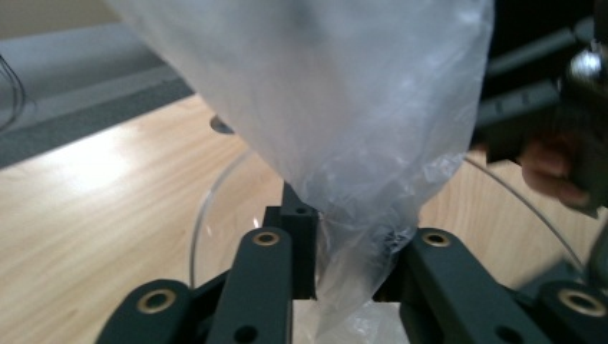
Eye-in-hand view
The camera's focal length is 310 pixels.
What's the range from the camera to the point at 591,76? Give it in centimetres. 11.9
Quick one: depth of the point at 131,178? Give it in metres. 0.331
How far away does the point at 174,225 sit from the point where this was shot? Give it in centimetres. 29.7
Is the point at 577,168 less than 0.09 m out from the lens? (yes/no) No.
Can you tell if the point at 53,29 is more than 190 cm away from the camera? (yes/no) No.
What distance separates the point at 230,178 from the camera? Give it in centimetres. 35.3
